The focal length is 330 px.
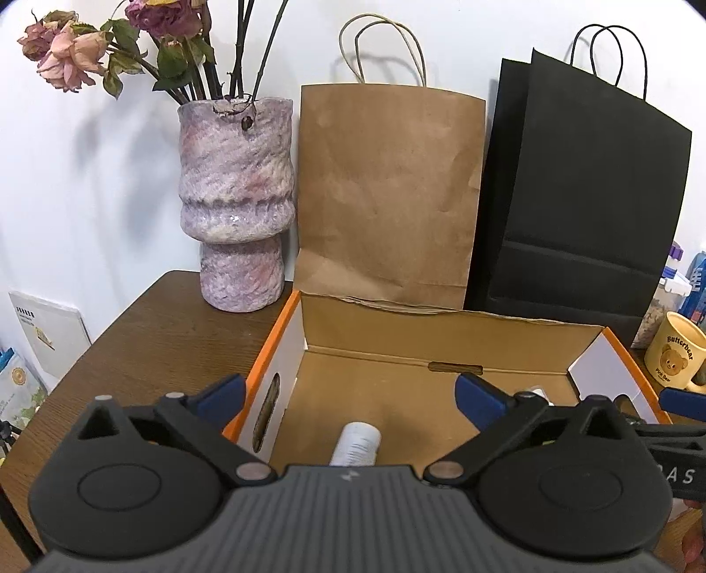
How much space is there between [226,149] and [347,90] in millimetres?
144

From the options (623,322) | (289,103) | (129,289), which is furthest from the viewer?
(129,289)

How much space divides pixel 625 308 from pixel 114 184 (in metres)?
0.778

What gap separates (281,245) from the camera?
0.391 metres

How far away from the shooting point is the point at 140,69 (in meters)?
0.217

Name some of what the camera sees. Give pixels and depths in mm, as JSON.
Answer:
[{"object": "white bottle", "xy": [358, 445], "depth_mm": 205}, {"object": "brown paper bag", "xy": [388, 190], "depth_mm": 334}, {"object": "mottled pink vase", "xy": [236, 199], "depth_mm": 293}]

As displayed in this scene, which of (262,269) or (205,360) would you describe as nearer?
(205,360)

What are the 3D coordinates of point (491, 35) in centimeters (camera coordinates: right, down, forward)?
(17.0, -31.3, 27.8)

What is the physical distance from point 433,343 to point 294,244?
0.218m

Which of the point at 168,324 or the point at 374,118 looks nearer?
the point at 374,118

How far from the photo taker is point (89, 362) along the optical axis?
0.268 metres

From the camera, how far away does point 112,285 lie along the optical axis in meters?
0.526

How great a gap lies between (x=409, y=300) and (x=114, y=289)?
1.840 ft

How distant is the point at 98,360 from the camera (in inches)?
10.81

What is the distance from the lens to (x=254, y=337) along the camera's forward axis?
1.116 ft

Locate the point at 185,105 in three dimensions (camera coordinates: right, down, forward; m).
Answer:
(-0.159, -0.182, 0.249)

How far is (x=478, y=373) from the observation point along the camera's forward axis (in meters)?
0.314

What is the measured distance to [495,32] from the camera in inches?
10.85
